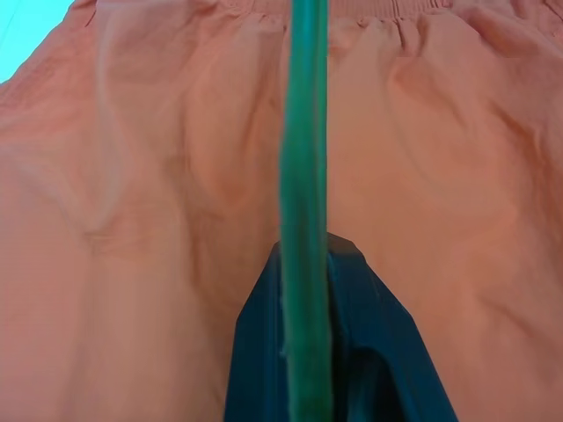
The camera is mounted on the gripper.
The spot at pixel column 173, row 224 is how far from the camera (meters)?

0.124

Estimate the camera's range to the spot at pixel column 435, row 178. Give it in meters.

0.130

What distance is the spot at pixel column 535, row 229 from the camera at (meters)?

0.118

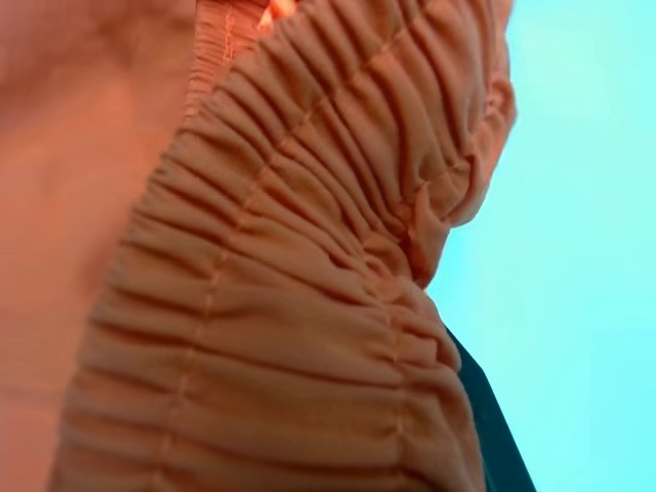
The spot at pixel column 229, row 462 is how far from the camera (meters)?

0.080

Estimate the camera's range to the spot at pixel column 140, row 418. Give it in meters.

0.083

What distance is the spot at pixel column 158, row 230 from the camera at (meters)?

0.090

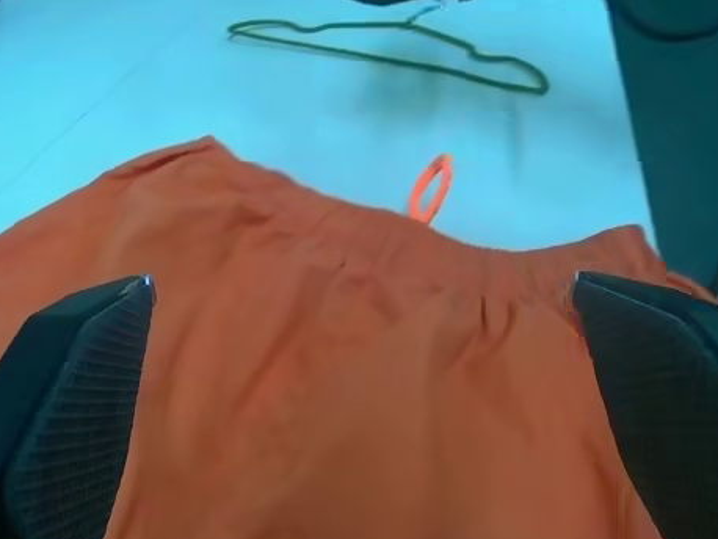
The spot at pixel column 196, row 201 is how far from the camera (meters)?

0.316

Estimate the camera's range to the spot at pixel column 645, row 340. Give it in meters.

0.087

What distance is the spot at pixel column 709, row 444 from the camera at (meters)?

0.074

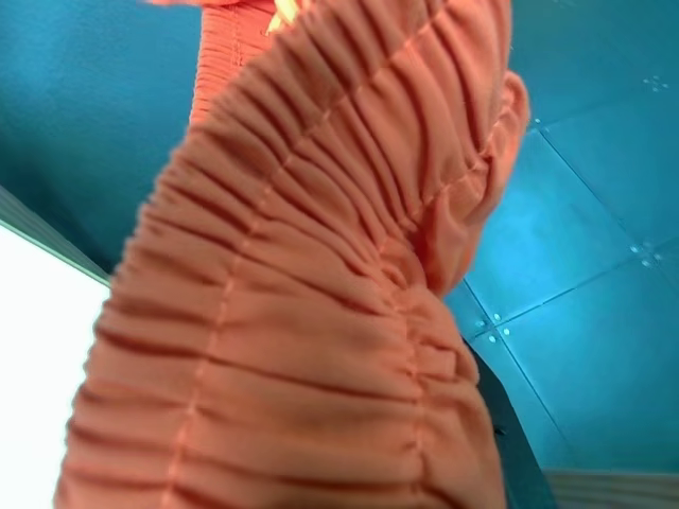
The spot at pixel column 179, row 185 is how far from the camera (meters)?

0.109

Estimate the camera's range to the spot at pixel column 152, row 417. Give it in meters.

0.102

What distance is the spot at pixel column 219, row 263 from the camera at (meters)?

0.106

